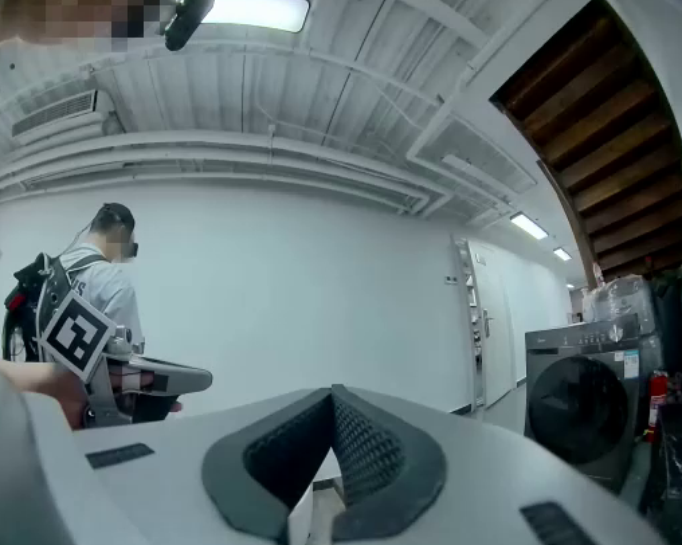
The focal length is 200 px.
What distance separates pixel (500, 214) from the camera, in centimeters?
231.9

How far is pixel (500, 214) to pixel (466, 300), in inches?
51.9

